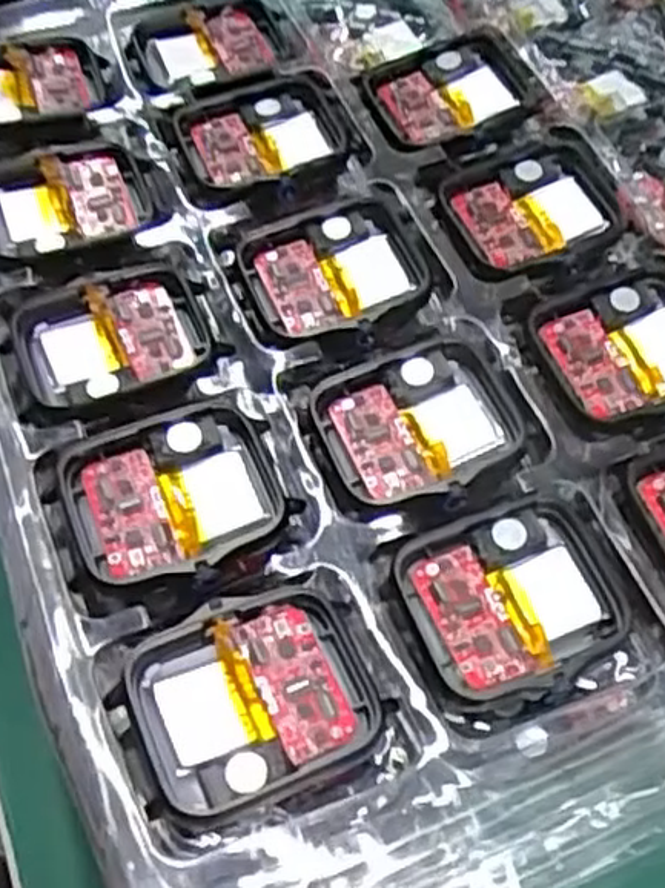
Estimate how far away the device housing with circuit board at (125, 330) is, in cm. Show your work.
Endpoints: (15, 373), (206, 311)
Physical span ≈ 4.7 cm
Apparent span = √((206 - 15)² + (373 - 311)²) = 201 px
Focal length ≈ 1000 px
Depth = focal length × physical span / apparent span = 1000 × 4.7 / 201 = 23.4 cm
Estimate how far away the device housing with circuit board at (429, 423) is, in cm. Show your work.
Endpoints: (328, 458), (509, 395)
Physical span ≈ 4.3 cm
Apparent span = √((509 - 328)² + (458 - 395)²) = 192 px
Depth = focal length × physical span / apparent span = 1000 × 4.3 / 192 = 22.4 cm
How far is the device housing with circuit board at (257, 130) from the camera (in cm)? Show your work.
Endpoints: (179, 160), (343, 111)
Physical span ≈ 4.6 cm
Apparent span = √((343 - 179)² + (160 - 111)²) = 171 px
Depth = focal length × physical span / apparent span = 1000 × 4.6 / 171 = 26.9 cm
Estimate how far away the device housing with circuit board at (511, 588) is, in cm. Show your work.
Endpoints: (424, 649), (604, 565)
Physical span ≈ 4.0 cm
Apparent span = √((604 - 424)² + (649 - 565)²) = 199 px
Depth = focal length × physical span / apparent span = 1000 × 4.0 / 199 = 20.1 cm
